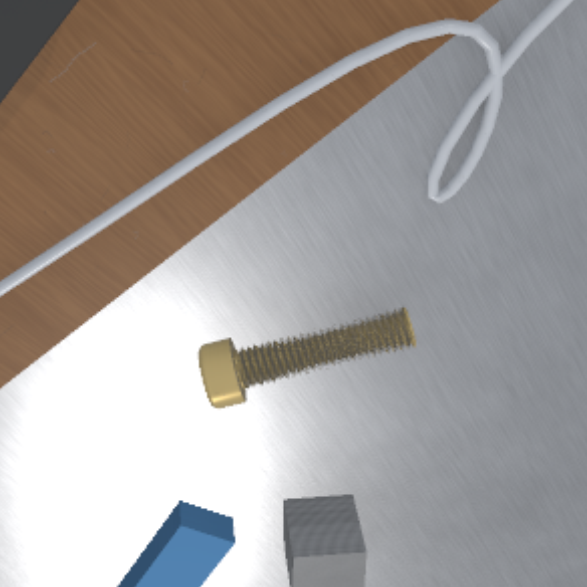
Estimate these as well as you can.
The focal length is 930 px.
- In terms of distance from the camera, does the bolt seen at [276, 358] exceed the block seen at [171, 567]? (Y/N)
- N
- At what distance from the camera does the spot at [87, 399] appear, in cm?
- 46.3 centimeters
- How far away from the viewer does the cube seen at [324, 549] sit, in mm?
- 498 millimeters
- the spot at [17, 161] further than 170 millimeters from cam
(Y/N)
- Y
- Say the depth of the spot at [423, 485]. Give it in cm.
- 53.0 centimeters
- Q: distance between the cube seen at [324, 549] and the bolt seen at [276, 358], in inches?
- 4.7 inches
